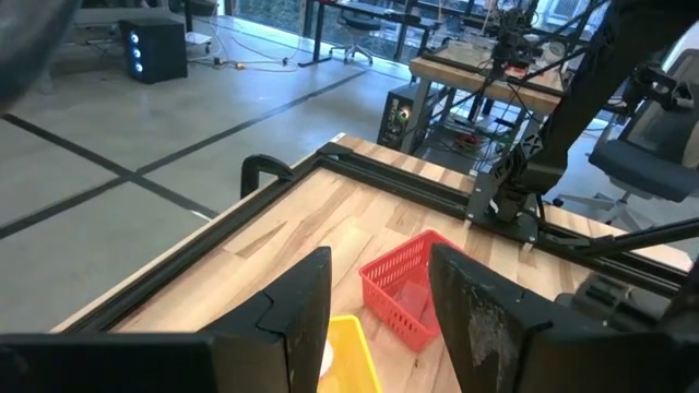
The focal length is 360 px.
jaw alignment to the yellow basket at pixel (x=351, y=376): left 11 mm and down 226 mm
Euclidean distance to the red basket at pixel (x=401, y=271) from fingertips: 395 mm
axial distance tip to the yellow basket at pixel (x=351, y=376): 170 mm
